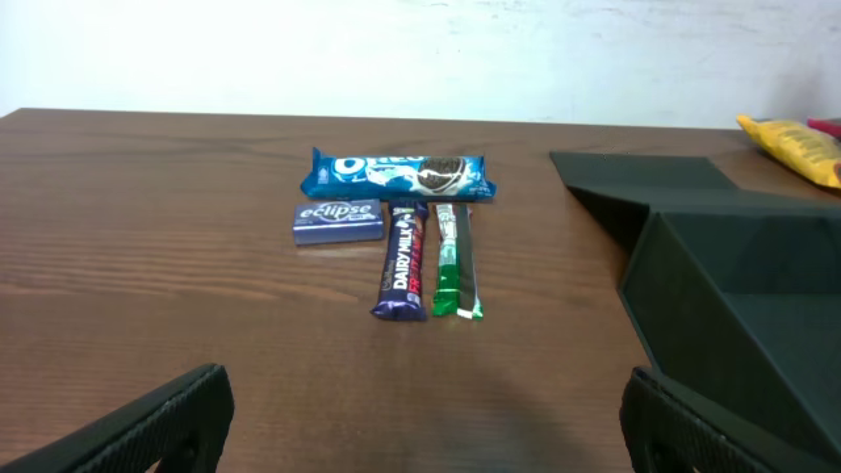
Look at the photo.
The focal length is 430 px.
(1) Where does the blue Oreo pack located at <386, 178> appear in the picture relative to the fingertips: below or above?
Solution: Above.
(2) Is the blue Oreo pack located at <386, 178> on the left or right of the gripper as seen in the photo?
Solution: Left.
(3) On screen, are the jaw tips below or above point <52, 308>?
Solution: Below.
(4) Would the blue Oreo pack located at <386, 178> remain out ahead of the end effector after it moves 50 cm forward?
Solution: Nope.
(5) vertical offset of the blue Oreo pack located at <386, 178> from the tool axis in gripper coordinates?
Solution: 5.7 cm down.
